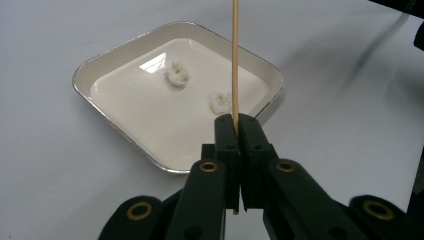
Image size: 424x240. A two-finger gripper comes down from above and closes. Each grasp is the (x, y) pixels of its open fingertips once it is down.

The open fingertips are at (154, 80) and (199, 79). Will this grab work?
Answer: Yes

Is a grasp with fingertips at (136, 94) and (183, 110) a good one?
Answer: No

